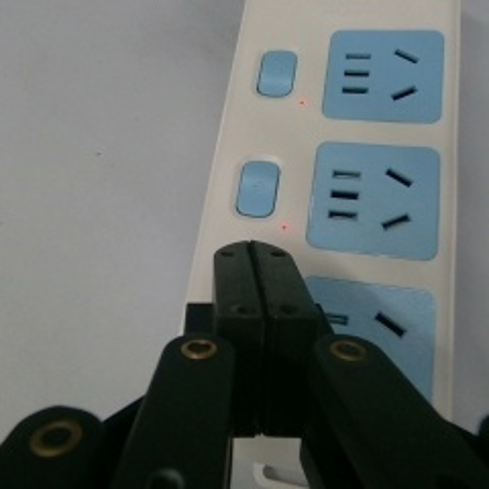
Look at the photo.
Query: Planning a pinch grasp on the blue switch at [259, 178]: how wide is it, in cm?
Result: 1.0 centimeters
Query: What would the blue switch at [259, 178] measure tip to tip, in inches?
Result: 0.7 inches
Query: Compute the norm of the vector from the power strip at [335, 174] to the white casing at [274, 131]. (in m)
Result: 0.023 meters
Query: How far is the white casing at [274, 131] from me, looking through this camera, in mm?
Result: 137 millimeters
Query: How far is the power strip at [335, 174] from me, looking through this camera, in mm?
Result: 130 millimeters
